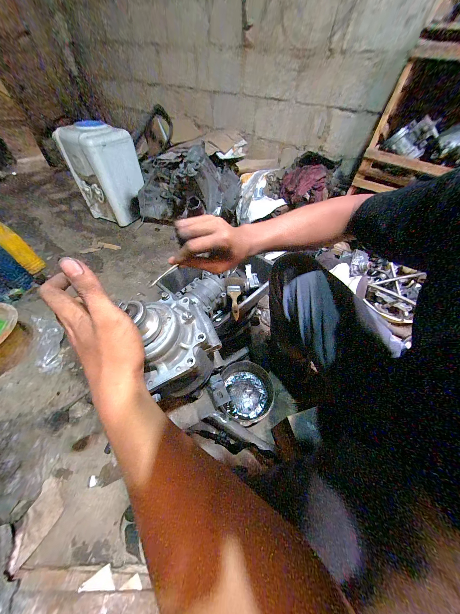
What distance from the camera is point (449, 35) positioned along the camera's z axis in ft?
1.95

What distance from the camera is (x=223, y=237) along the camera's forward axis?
0.858 feet

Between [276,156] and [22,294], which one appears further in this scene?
[276,156]

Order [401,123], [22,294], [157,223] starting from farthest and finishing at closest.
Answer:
[157,223], [22,294], [401,123]

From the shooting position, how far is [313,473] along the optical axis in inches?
15.74

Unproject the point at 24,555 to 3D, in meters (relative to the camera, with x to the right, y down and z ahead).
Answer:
(-0.479, 0.577, 0.450)

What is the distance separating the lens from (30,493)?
0.51m

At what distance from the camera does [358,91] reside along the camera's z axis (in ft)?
3.20

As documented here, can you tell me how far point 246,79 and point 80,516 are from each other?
2205 millimetres

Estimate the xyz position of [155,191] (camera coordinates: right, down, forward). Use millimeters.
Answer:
(-512, -793, 1327)

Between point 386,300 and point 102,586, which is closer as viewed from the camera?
point 102,586

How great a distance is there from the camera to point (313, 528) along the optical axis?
0.32 m

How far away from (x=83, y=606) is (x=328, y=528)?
537mm

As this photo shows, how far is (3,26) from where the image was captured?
3.102 feet

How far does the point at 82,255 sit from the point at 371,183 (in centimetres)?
162.1

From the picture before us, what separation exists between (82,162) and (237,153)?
93.5cm

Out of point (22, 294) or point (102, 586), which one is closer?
point (102, 586)

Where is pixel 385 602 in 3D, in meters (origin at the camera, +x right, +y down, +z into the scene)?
(0.190, 0.362, 0.237)

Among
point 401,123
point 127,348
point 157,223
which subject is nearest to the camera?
point 127,348

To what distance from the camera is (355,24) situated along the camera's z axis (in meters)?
0.90

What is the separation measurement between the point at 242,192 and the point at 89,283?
132.4 centimetres

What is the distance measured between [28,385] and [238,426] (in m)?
0.76

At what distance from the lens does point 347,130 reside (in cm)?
109.6
